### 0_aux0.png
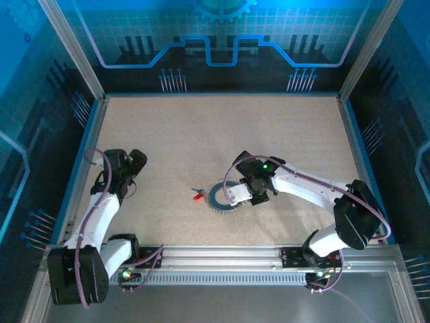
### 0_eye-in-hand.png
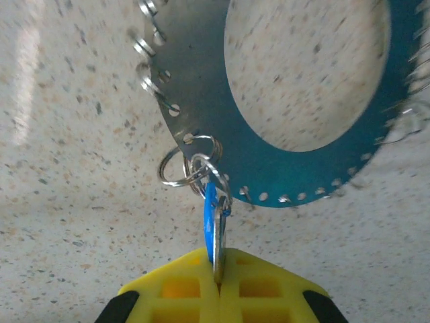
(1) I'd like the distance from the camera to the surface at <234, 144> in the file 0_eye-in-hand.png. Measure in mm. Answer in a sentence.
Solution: The surface at <234, 144> in the file 0_eye-in-hand.png appears at a camera distance of 138 mm.
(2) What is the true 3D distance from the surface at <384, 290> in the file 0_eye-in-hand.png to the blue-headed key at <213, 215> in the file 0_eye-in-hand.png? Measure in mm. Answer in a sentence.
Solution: The surface at <384, 290> in the file 0_eye-in-hand.png and the blue-headed key at <213, 215> in the file 0_eye-in-hand.png are 210 mm apart.
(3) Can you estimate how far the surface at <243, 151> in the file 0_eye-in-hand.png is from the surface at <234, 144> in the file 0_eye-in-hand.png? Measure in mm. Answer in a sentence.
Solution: In the real scene, the surface at <234, 144> in the file 0_eye-in-hand.png and the surface at <243, 151> in the file 0_eye-in-hand.png are separated by 7 mm, point to point.
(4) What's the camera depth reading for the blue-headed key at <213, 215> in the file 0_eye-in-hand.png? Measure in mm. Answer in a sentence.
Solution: The camera sees the blue-headed key at <213, 215> in the file 0_eye-in-hand.png at a depth of 78 mm.
